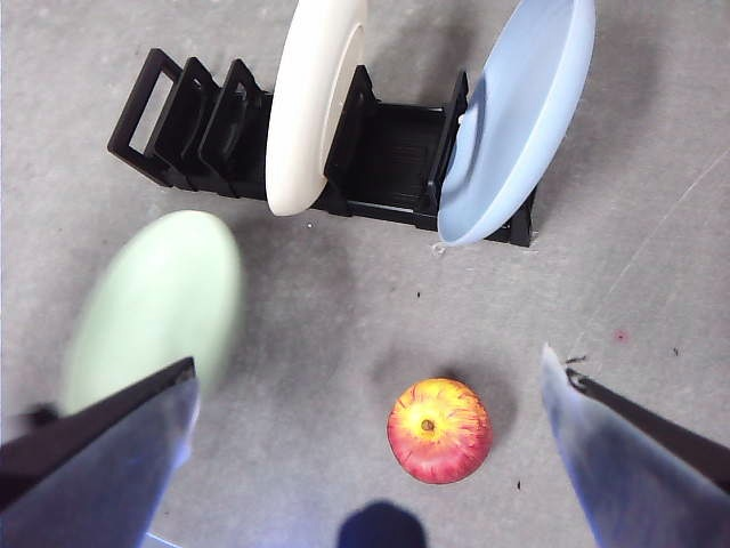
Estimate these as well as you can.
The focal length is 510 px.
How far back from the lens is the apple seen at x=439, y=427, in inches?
approx. 13.6 inches
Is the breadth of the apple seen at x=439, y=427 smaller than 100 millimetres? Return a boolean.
true
